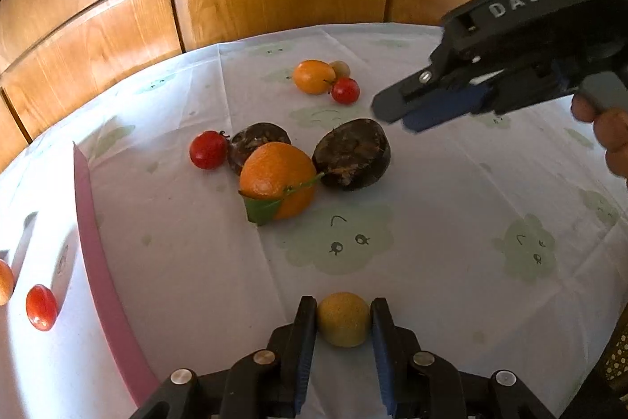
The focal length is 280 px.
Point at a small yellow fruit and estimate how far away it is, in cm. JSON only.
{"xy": [344, 319], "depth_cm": 10.6}
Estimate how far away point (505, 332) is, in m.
0.12
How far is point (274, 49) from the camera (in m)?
0.30
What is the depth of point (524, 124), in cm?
25.0
